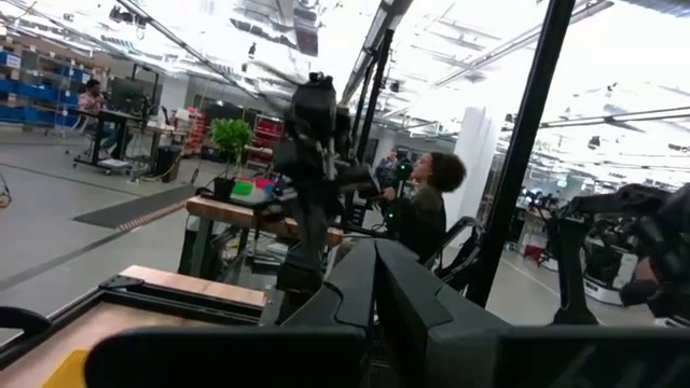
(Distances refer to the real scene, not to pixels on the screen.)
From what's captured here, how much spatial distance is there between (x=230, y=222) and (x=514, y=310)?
309.0cm

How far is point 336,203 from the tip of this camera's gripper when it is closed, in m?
0.439

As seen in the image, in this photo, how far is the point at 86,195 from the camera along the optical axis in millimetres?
3984

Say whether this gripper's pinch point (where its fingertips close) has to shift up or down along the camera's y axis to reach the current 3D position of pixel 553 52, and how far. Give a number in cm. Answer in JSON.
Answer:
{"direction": "up", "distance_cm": 29.5}

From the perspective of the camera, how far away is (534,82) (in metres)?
0.667

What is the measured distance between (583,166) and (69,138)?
767.5 centimetres

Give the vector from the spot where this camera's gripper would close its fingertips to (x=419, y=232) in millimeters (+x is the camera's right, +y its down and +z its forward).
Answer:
(371, 167, 1726)

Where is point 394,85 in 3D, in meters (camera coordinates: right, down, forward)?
(0.690, -1.638, 5.139)

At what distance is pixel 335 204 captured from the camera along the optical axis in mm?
547

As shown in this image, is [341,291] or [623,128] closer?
[341,291]

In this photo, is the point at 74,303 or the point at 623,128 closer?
the point at 74,303

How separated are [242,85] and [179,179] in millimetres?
1790

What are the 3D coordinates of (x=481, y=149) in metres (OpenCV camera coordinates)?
(1.811, -0.642, 4.703)

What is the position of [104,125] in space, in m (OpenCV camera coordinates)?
(-3.691, -1.082, 5.247)

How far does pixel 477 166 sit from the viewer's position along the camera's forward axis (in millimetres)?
4744

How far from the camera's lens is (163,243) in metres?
3.208

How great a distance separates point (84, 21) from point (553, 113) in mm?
6817

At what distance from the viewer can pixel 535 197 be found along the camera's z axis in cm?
506.9

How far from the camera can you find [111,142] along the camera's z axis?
17.570 ft

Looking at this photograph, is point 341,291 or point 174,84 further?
point 174,84

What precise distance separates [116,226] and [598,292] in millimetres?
6093

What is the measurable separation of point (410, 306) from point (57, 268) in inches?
121.41

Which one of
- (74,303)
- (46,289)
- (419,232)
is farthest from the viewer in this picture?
(46,289)

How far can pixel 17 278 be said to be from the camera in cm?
215.8

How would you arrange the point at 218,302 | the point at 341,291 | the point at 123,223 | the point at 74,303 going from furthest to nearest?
1. the point at 123,223
2. the point at 218,302
3. the point at 74,303
4. the point at 341,291

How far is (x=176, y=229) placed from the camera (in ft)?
12.002

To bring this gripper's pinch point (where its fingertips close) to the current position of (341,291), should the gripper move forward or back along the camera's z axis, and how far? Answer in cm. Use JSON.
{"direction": "back", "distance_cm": 3.9}
